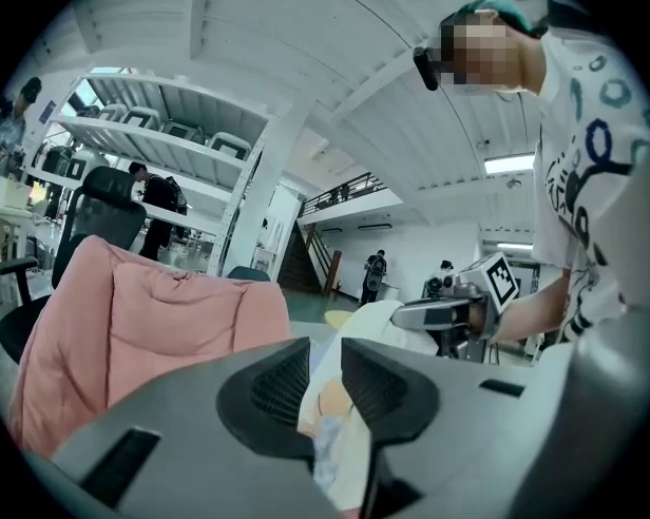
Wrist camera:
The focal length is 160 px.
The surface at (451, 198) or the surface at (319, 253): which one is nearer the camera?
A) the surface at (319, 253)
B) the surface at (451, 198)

B

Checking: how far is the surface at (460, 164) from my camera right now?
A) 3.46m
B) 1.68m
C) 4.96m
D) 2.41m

B

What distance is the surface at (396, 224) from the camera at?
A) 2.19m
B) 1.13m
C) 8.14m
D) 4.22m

D

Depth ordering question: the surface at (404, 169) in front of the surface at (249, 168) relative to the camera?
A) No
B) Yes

A

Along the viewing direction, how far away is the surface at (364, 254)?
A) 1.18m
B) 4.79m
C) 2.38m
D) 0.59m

B

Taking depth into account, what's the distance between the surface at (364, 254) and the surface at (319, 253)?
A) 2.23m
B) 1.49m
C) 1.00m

B

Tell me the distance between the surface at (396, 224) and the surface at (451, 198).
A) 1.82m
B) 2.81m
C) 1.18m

A

